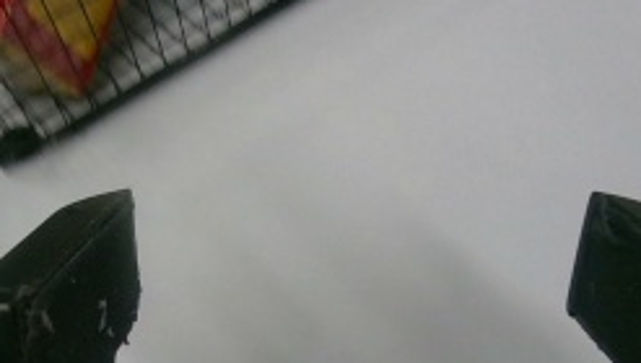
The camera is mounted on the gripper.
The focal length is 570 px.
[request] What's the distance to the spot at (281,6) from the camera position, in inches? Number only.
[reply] 11.7
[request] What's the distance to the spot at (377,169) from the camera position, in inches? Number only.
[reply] 9.5
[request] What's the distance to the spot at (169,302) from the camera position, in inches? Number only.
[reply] 8.1
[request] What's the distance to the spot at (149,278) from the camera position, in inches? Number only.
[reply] 8.3
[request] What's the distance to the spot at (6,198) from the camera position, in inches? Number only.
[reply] 9.1
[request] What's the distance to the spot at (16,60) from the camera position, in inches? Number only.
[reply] 9.4
